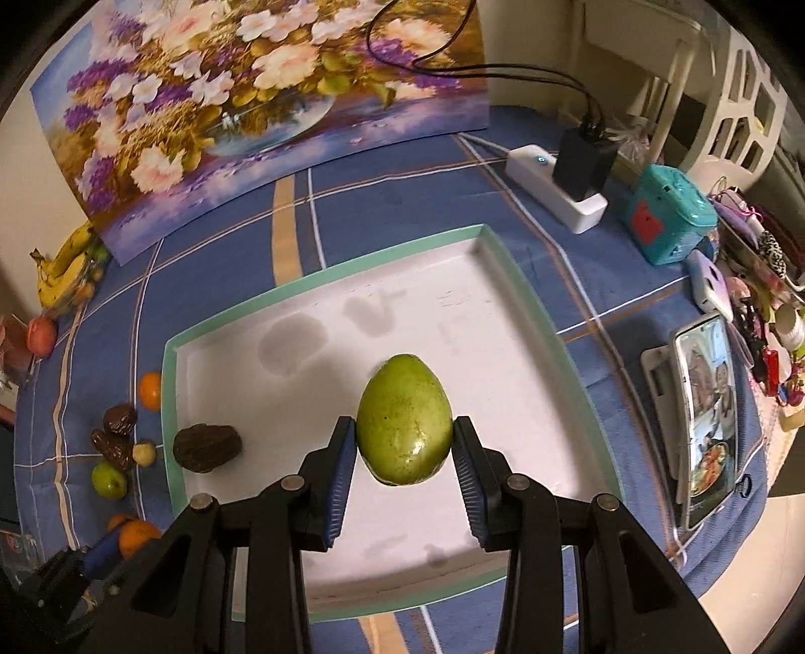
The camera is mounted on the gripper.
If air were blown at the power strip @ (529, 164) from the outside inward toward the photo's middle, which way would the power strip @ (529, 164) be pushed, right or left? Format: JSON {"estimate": "left"}
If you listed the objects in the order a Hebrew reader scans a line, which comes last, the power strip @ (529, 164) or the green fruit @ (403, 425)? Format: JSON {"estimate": "the green fruit"}
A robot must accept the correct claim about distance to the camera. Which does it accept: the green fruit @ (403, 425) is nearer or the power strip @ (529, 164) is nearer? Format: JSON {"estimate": "the green fruit is nearer"}
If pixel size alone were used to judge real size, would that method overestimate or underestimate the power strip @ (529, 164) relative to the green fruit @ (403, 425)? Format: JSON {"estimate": "underestimate"}
